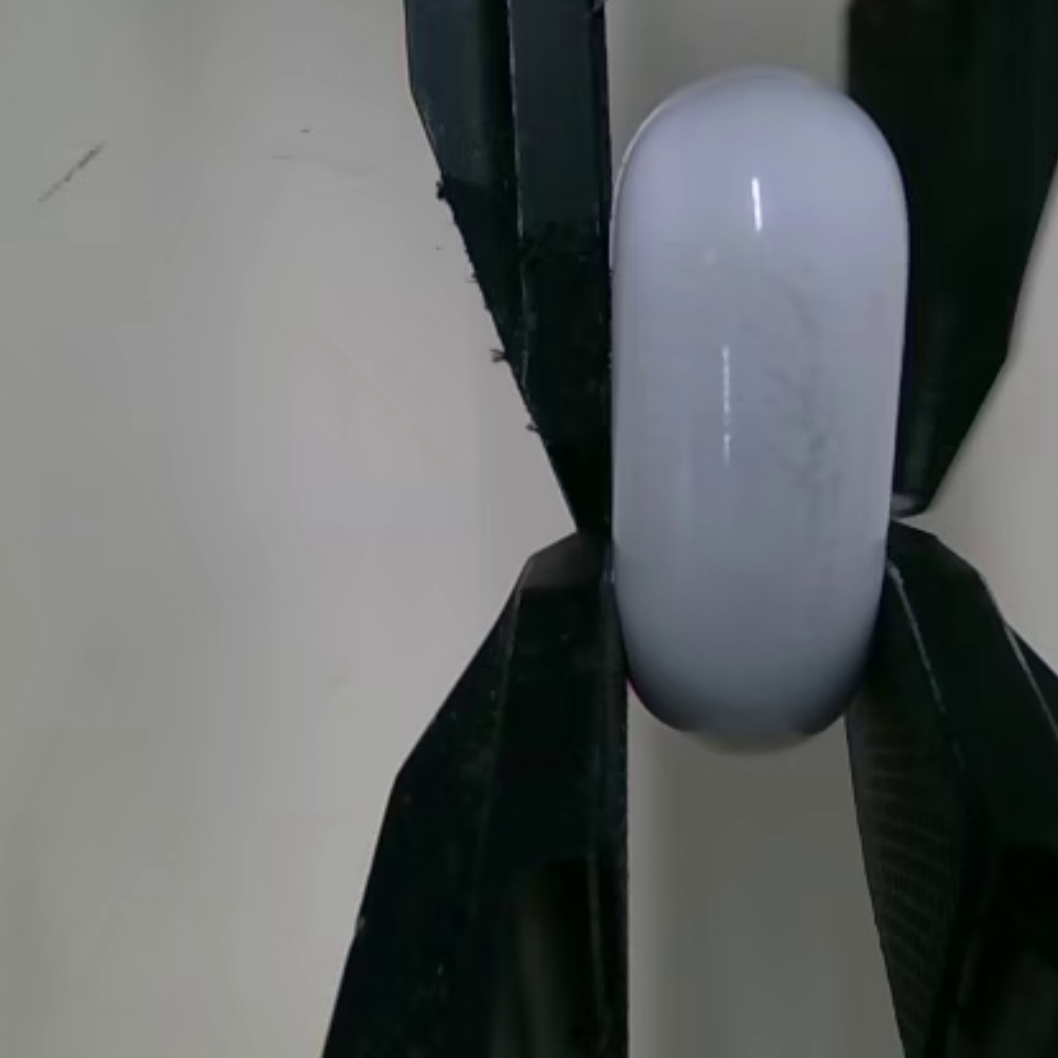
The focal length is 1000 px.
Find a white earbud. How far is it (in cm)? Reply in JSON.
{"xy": [760, 202], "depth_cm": 6.8}
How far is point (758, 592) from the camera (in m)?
0.070
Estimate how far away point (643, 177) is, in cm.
7.1
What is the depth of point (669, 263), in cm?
6.9
